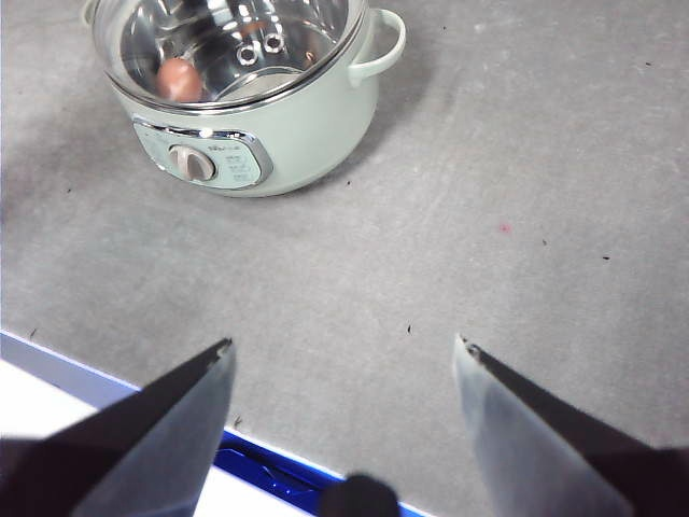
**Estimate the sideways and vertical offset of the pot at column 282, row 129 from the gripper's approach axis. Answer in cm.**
left 5.7 cm, up 2.6 cm

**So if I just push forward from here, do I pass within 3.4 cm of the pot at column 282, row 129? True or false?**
false

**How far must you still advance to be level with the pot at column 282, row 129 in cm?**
approximately 29.0 cm

